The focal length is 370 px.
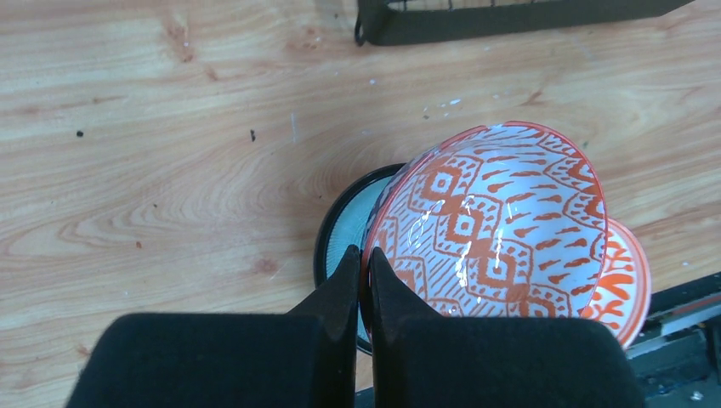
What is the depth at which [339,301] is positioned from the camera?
8.9 centimetres

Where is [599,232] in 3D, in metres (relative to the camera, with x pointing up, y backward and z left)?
(-0.011, -0.162, -0.104)

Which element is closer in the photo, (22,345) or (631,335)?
(22,345)

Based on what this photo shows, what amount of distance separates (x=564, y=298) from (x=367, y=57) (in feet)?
0.703

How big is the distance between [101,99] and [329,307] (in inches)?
9.84

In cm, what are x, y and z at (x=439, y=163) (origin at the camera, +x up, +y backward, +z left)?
(2.0, -16.3, -3.2)

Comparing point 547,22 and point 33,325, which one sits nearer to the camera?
point 33,325

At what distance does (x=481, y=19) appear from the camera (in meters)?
0.253

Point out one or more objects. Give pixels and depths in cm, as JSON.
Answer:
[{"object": "red-patterned bowl", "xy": [502, 221], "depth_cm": 18.2}, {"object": "dark-rimmed pale green bowl", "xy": [343, 234], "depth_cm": 21.7}]

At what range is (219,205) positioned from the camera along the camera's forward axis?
0.262 m

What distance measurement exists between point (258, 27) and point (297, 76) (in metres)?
0.043

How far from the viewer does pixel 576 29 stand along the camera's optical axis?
12.76 inches

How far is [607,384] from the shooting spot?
0.031 metres

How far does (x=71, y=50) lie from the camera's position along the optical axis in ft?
0.780

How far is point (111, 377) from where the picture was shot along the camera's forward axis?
31 millimetres

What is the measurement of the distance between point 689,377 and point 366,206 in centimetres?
39.3

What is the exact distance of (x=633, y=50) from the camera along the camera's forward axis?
33.8cm

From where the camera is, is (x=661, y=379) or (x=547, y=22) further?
(x=661, y=379)
